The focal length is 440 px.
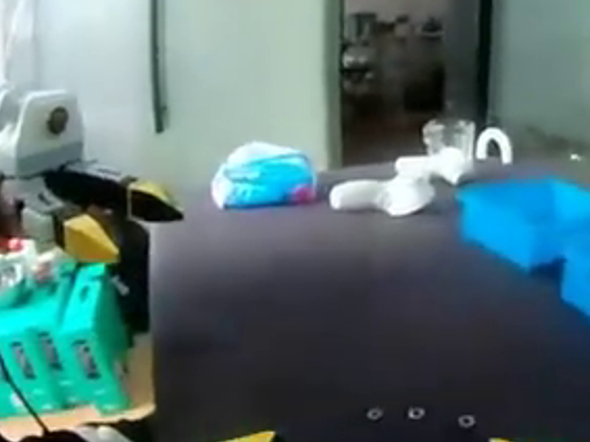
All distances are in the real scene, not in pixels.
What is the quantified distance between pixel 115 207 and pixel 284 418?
214 mm

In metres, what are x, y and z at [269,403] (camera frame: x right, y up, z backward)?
(-0.020, -0.118, -0.272)

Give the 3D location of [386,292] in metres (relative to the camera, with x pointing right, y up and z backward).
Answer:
(0.082, -0.065, -0.387)

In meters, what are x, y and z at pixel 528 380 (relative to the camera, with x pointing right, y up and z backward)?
(0.156, -0.111, -0.258)

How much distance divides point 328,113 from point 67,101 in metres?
1.555

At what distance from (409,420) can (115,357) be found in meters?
1.288

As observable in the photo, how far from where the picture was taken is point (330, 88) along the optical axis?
1.753m

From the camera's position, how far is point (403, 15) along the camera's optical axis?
1320mm

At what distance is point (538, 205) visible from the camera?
19.84 inches

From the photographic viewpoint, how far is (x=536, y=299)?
34.8cm

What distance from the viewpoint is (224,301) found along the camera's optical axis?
394 mm

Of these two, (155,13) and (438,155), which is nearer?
(438,155)

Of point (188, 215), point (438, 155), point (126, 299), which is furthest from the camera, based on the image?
point (126, 299)

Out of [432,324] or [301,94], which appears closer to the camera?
[432,324]

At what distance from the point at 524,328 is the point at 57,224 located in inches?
14.27

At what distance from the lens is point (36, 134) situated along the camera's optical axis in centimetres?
29.9

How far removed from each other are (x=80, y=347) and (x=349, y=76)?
136.5cm

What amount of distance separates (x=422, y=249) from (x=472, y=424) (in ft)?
0.825

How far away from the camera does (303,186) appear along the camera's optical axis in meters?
0.604

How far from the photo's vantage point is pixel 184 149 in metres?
1.756

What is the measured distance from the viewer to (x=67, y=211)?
0.287 m

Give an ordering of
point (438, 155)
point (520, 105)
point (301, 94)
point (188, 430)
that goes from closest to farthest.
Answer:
point (188, 430) < point (438, 155) < point (520, 105) < point (301, 94)

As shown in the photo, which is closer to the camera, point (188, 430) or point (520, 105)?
point (188, 430)
